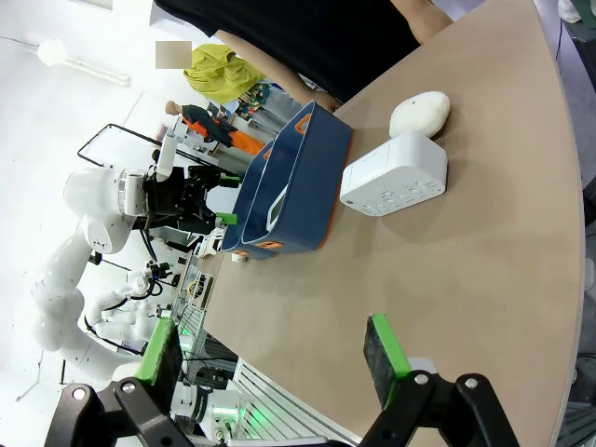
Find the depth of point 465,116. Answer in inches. 13.9 inches
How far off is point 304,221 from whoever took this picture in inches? 21.5 inches
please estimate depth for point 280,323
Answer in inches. 24.2 inches
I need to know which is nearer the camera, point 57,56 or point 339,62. point 339,62
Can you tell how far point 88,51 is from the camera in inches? 144.6 inches
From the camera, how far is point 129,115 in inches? 170.7 inches
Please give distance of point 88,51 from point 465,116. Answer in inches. 205.2 inches
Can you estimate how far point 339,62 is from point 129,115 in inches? 181.9 inches
